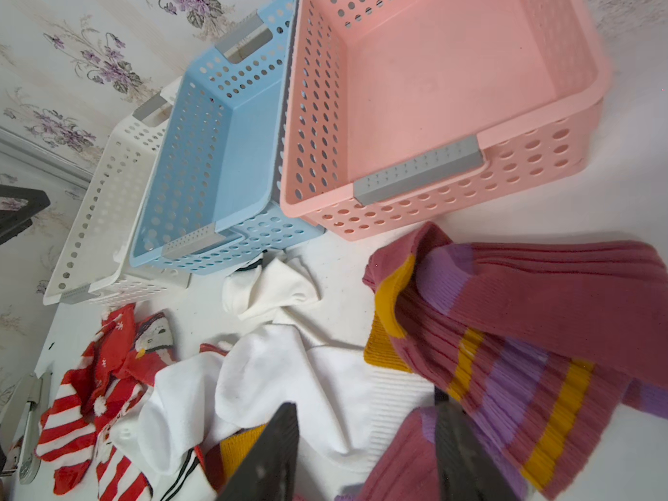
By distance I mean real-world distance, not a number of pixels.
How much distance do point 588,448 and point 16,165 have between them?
1.007 m

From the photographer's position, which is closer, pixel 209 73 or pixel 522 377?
pixel 522 377

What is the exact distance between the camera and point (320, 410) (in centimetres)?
25.1

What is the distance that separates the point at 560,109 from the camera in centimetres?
14.8

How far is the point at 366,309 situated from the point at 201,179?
30.9 centimetres

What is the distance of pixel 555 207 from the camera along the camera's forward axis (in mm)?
210

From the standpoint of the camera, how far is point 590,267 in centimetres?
17.0

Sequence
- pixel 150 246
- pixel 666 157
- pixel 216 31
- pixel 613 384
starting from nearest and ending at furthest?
pixel 613 384, pixel 666 157, pixel 150 246, pixel 216 31

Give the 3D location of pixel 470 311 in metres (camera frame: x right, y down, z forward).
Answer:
(0.077, 0.032, 0.178)

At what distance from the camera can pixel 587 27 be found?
0.499 ft

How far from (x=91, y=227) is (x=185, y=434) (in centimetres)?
40.0

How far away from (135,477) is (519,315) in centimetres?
39.2

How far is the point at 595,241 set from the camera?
190 millimetres

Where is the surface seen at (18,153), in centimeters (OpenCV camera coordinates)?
(-64.8, -19.0, 72.1)

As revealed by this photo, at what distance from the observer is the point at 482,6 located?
0.984 feet

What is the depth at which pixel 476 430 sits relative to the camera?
17.9 centimetres

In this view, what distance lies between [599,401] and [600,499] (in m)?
0.050

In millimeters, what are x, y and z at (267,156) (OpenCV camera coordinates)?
(-86, -117, 433)

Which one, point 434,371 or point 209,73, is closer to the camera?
point 434,371

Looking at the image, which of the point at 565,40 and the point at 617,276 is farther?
the point at 565,40

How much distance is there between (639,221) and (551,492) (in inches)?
5.91

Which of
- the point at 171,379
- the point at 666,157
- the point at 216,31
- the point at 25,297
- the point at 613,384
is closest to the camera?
the point at 613,384

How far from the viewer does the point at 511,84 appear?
0.836 feet
